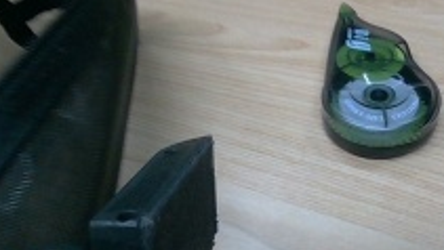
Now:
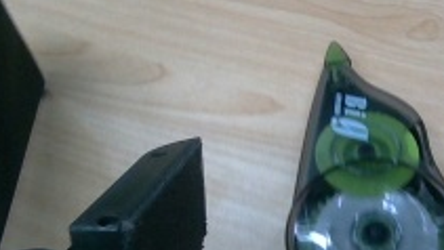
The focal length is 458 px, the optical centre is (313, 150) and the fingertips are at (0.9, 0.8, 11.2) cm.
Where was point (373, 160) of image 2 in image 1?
[374, 59]
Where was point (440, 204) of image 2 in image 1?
[419, 80]
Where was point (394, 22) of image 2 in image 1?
out of view
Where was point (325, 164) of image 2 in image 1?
[342, 63]
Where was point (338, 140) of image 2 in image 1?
[351, 51]
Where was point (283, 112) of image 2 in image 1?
[309, 48]
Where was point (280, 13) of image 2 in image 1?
out of view
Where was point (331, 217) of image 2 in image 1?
[349, 89]
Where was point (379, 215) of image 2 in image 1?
[381, 85]
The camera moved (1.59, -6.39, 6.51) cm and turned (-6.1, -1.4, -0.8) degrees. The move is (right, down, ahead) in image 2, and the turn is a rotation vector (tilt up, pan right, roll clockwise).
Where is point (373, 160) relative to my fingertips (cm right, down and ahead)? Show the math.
Match in image 1: (374, 59)
Lens distortion: small
Corrected for the turn = (374, 59) rotated by (6.1, 1.4, 0.8) degrees = (389, 8)
Shift in y = 8 - 160 = -152 px
Pixels from centre = 8 - 150 = -142 px
Depth = (focal length * move down - pixels from centre * move ahead) / shift = (458 * (-6.39) - (-142) * 6.51) / (-152) = (-2926.62 - (-924.42)) / (-152) = -2002.2 / (-152) = 13.2 cm
Right of the camera = (x - centre x) * depth / focal length = (373 - 313) * 13.2 / 458 = 1.7 cm
Down from the camera = (y - centre y) * depth / focal length = (160 - 150) * 13.2 / 458 = 0.3 cm
From the fingertips = (right, down, depth) - fingertips = (1.7, 0.3, 13.2) - (0.9, 0.8, 11.2) = (0.8, -0.5, 2.0) cm
Would the fingertips close on that exact spot? no
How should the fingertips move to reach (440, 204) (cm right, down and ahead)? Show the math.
Match in image 1: (419, 80)
Lens distortion: small
Corrected for the turn = (419, 80) rotated by (6.1, 1.4, 0.8) degrees = (435, 30)
Shift in y = 30 - 204 = -174 px
Pixels from centre = 30 - 150 = -120 px
Depth = (focal length * move down - pixels from centre * move ahead) / shift = (458 * (-6.39) - (-120) * 6.51) / (-174) = (-2926.62 - (-781.2)) / (-174) = -2145.42 / (-174) = 12.3 cm
Right of the camera = (x - centre x) * depth / focal length = (440 - 313) * 12.3 / 458 = 3.4 cm
Down from the camera = (y - centre y) * depth / focal length = (204 - 150) * 12.3 / 458 = 1.5 cm
From the fingertips = (right, down, depth) - fingertips = (3.4, 1.5, 12.3) - (0.9, 0.8, 11.2) = (2.5, 0.7, 1.1) cm
Would the fingertips close on that exact spot? maybe
